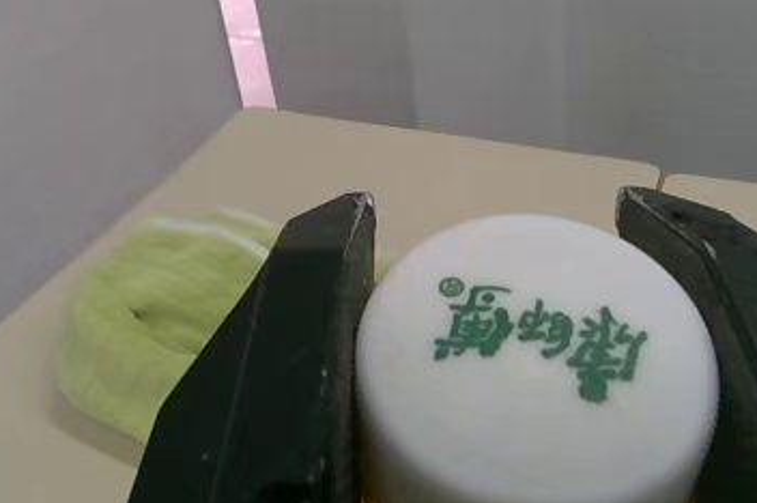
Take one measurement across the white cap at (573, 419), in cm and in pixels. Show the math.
Real span ≈ 2.8 cm
Endpoints: (362, 419), (712, 419)
Span in the image = 712 − 362 = 350 px
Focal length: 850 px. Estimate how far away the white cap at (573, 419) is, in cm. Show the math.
Depth = focal length × real span ÷ span in the image = 850 × 2.8 ÷ 350 = 6.8 cm
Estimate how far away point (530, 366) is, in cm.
6.9
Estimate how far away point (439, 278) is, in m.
0.077
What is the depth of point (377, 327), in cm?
7.3
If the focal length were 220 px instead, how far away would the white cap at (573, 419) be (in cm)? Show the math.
Depth = focal length × real span ÷ span in the image = 220 × 2.8 ÷ 350 = 1.8 cm
